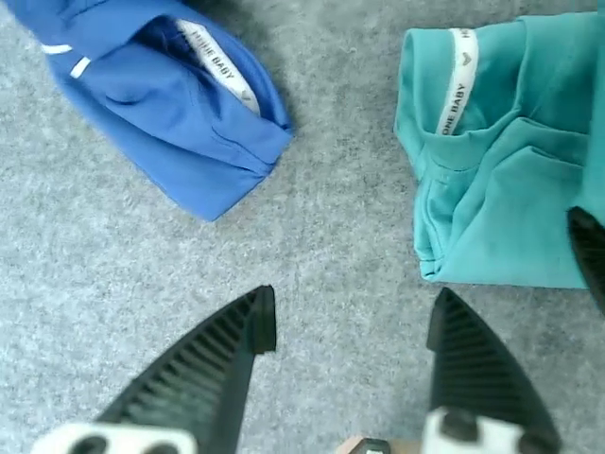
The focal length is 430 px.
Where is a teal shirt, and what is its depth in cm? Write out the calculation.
Location: (498, 167)
Edges: (485, 282), (499, 25)
Span in the image = sqrt((499 - 485)^2 + (282 - 25)^2) = 257 px
True span ≈ 11.4 cm
Depth = focal length * true span / span in the image = 430 * 11.4 / 257 = 19.1 cm
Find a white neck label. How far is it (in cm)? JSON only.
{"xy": [465, 38], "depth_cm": 17.6}
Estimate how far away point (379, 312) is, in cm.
22.7
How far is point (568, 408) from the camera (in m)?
0.247
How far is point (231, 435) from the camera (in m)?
0.093
